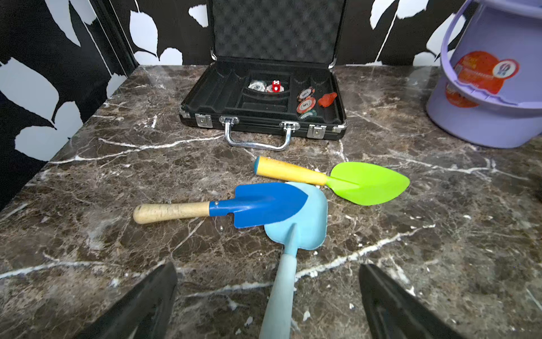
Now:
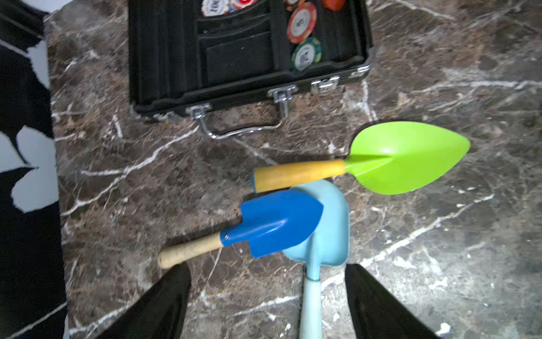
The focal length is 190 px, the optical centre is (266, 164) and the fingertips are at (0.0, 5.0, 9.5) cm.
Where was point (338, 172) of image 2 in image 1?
[322, 181]
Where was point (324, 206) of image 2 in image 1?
[308, 200]
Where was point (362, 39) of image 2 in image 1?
[340, 116]
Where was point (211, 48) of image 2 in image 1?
[247, 103]
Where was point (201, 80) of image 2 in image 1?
[236, 110]
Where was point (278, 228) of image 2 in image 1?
[266, 207]
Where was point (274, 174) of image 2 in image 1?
[275, 163]
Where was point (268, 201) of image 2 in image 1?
[262, 186]
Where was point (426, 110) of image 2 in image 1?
[381, 165]
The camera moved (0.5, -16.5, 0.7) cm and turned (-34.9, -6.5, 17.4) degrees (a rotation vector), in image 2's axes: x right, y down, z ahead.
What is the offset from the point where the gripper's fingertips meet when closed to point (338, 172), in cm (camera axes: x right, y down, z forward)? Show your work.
Same point in image 1: (322, 181)
Lens distortion: small
Without the rotation = (322, 181) rotated by (34.9, 6.5, -17.4) degrees = (342, 27)
Disparity in y = 27 - 172 = -145 px
Pixels from centre = 27 - 164 = -137 px
Depth = (focal length * move down - pixels from centre * move ahead) / disparity = (190 * (-16.5) - (-137) * 0.7) / (-145) = (-3135 - (-95.9)) / (-145) = -3039.1 / (-145) = 21.0 cm
Right of the camera = (x - centre x) * depth / focal length = (338 - 266) * 21.0 / 190 = 8.0 cm
Down from the camera = (y - centre y) * depth / focal length = (172 - 164) * 21.0 / 190 = 0.9 cm
From the fingertips = (right, down, depth) - fingertips = (8.0, 0.9, 21.0) - (0.0, 5.0, 9.5) = (8.0, -4.1, 11.5) cm
Would the fingertips close on that exact spot? no
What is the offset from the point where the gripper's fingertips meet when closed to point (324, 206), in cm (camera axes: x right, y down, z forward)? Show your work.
Same point in image 1: (308, 200)
Lens distortion: small
Without the rotation = (308, 200) rotated by (34.9, 6.5, -17.4) degrees = (328, 59)
Disparity in y = 59 - 206 = -147 px
Pixels from centre = 59 - 164 = -105 px
Depth = (focal length * move down - pixels from centre * move ahead) / disparity = (190 * (-16.5) - (-105) * 0.7) / (-147) = (-3135 - (-73.5)) / (-147) = -3061.5 / (-147) = 20.8 cm
Right of the camera: about 6.4 cm
Down from the camera: about 4.4 cm
From the fingertips = (right, down, depth) - fingertips = (6.4, 4.4, 20.8) - (0.0, 5.0, 9.5) = (6.4, -0.6, 11.3) cm
Would the fingertips close on that exact spot? no
